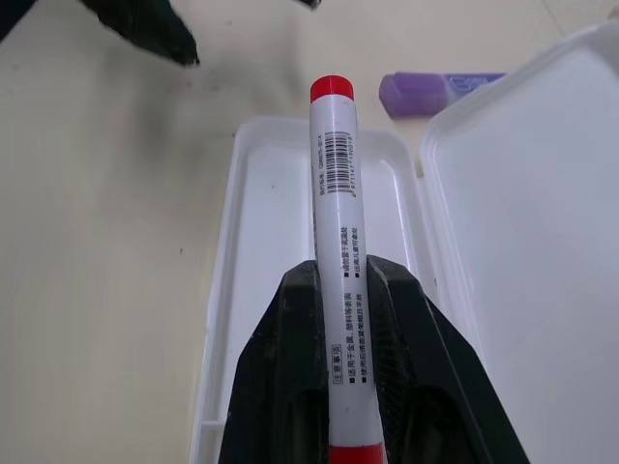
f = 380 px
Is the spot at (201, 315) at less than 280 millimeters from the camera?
Yes

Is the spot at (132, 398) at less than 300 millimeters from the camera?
Yes

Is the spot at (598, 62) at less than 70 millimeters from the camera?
No

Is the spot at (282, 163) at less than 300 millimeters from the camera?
Yes

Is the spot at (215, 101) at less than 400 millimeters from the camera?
Yes

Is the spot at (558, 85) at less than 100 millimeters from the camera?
No

